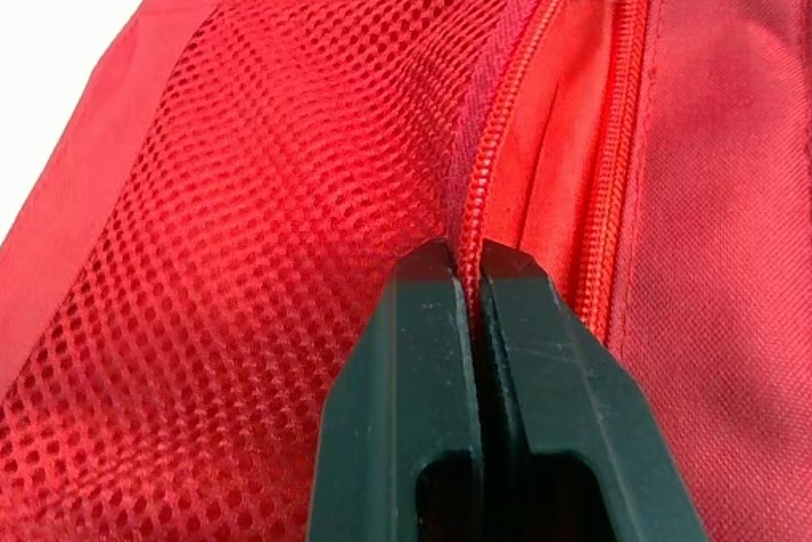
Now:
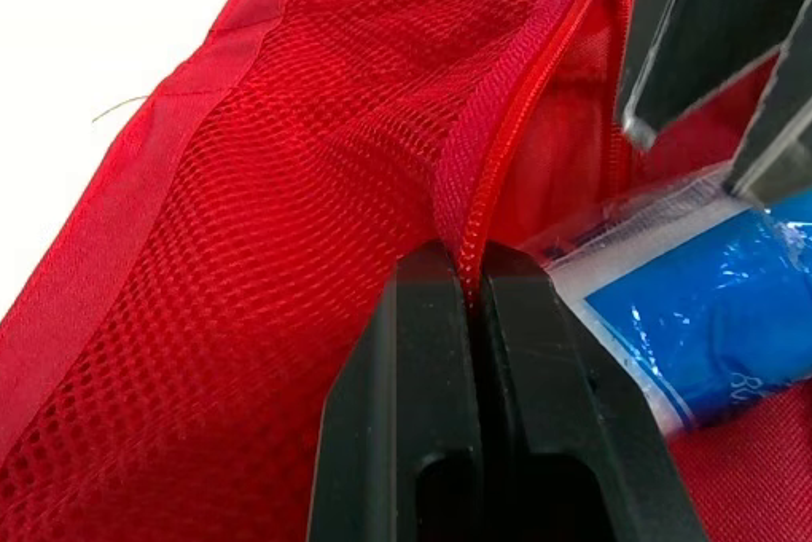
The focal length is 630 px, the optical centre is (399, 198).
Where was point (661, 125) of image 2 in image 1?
moved
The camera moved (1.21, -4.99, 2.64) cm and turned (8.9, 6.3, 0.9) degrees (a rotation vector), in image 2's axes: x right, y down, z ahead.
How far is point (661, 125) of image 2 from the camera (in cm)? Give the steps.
In image 1: it moved, so can't triangulate
Estimated depth ≈ 8.4 cm
